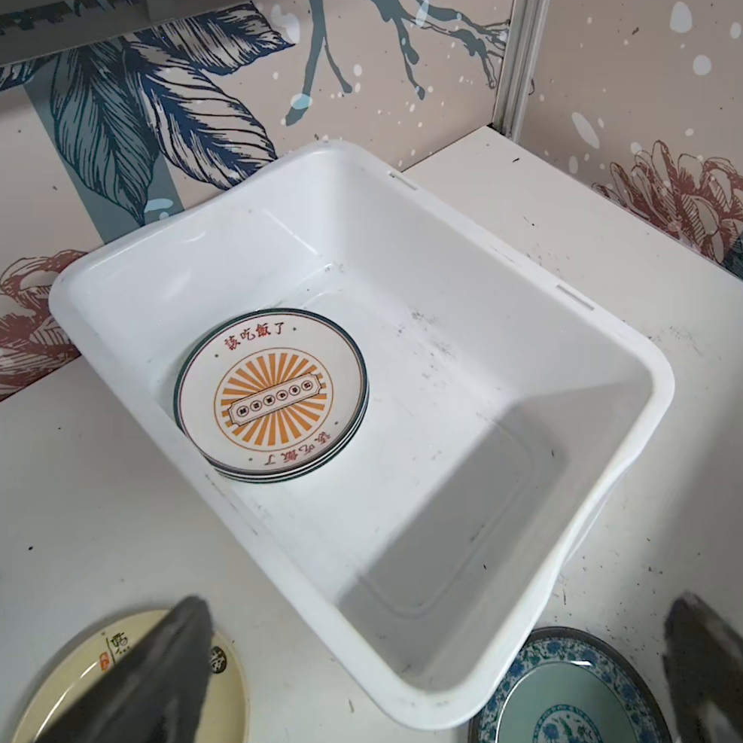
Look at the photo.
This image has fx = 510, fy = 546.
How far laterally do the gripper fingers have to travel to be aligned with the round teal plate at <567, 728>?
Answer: 4.0 in to the right.
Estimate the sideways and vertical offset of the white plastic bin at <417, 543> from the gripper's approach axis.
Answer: 0.5 in to the left; 10.8 in down.
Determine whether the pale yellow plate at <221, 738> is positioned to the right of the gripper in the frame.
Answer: No.
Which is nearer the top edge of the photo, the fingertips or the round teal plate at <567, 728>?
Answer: The fingertips.
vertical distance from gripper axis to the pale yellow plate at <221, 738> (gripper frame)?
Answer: 12.3 in down.
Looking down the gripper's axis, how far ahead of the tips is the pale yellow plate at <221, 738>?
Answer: 5.4 in.
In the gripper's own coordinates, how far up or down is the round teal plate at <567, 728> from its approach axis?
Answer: 13.2 in down.
